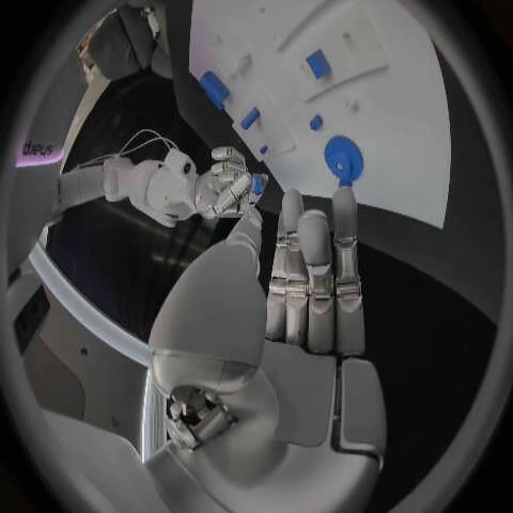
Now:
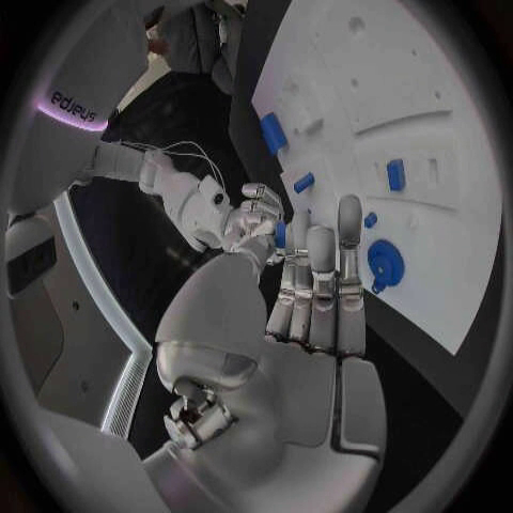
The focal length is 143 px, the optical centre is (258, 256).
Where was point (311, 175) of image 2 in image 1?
[256, 109]
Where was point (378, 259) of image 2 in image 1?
[335, 157]
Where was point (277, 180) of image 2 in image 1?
[232, 133]
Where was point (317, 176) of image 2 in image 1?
[261, 107]
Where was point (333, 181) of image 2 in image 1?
[275, 104]
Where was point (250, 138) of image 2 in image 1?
[199, 106]
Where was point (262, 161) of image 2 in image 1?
[215, 123]
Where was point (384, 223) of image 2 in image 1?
[328, 119]
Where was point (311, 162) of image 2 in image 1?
[252, 98]
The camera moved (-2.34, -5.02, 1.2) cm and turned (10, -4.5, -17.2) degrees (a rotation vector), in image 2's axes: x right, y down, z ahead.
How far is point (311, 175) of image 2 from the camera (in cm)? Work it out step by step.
In image 1: (256, 109)
Lens distortion: too large to triangulate
Estimated depth ≈ 21.9 cm
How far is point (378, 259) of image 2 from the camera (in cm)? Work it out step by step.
In image 1: (335, 157)
Lens distortion: too large to triangulate
Estimated depth ≈ 15.7 cm
